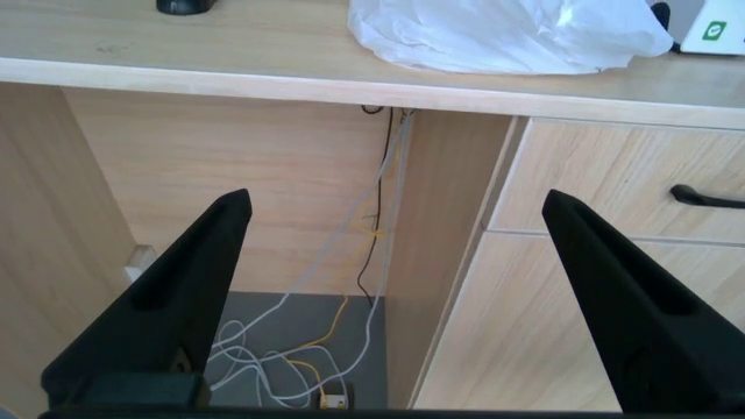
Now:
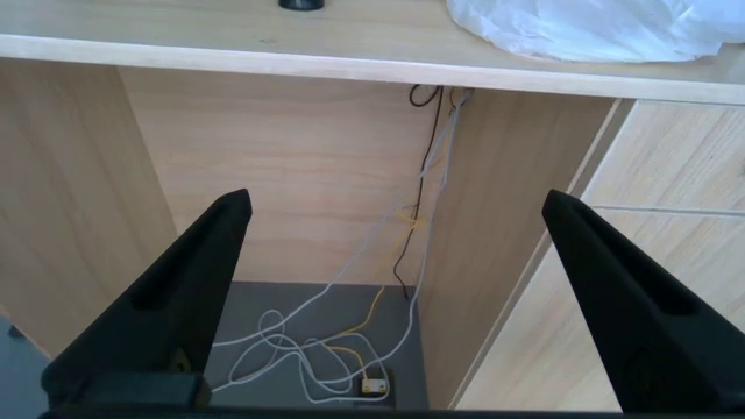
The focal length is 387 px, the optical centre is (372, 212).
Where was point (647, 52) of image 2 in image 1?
[538, 64]
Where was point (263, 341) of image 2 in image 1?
[222, 353]
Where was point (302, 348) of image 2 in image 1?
[260, 361]
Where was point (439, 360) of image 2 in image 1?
[395, 377]
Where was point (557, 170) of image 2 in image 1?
[473, 189]
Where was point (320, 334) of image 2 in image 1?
[281, 347]
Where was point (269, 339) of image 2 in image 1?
[228, 351]
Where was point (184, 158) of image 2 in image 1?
[131, 166]
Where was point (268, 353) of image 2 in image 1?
[226, 366]
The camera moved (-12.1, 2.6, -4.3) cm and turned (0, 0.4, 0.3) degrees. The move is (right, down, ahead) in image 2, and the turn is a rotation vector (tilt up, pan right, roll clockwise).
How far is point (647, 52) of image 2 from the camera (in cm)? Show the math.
Match in image 1: (538, 64)
Lens distortion: small
Corrected for the turn = (538, 64) rotated by (0, -0.4, -0.3) degrees = (534, 64)
Parallax in x = 534 - 647 = -113 px
Pixels from centre = 534 - 372 = 162 px
Depth = (focal length * move right - pixels from centre * move ahead) / parallax = (387 * (-12.1) - 162 * (-4.3)) / (-113) = (-4682.7 - (-696.6)) / (-113) = -3986.1 / (-113) = 35.3 cm
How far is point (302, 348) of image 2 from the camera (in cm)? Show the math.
Match in image 1: (260, 361)
Lens distortion: small
Corrected for the turn = (260, 361) rotated by (0, -0.4, -0.3) degrees = (258, 362)
Parallax in x = 258 - 302 = -44 px
Pixels from centre = 258 - 372 = -114 px
Depth = (focal length * move right - pixels from centre * move ahead) / parallax = (387 * (-12.1) - (-114) * (-4.3)) / (-44) = (-4682.7 - 490.2) / (-44) = -5172.9 / (-44) = 117.6 cm
